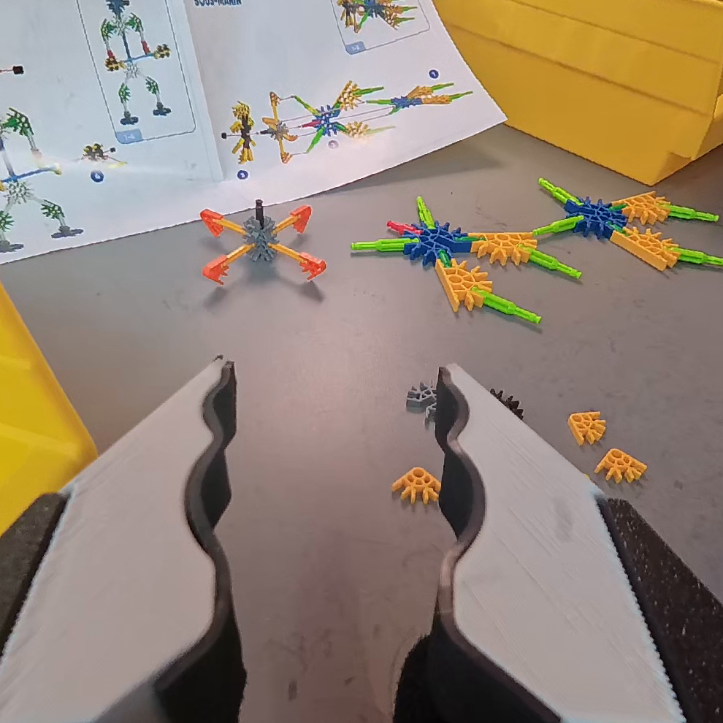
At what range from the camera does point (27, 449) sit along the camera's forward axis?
0.513 ft

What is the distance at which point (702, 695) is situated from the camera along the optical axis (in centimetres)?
6.2

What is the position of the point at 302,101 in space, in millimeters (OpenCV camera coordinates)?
(-39, -162, 400)

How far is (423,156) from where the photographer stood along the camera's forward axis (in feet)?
1.39

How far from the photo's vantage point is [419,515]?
0.682 feet

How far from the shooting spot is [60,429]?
0.15 metres

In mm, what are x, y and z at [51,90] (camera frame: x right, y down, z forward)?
(-164, -139, 325)

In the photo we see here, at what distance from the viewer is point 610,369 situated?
0.905ft

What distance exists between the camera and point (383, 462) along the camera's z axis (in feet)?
0.74

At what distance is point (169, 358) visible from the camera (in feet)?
0.85

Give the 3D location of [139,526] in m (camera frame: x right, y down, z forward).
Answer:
(-0.033, 0.025, 0.084)

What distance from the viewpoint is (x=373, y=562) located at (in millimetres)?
192

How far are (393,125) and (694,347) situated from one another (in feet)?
0.77
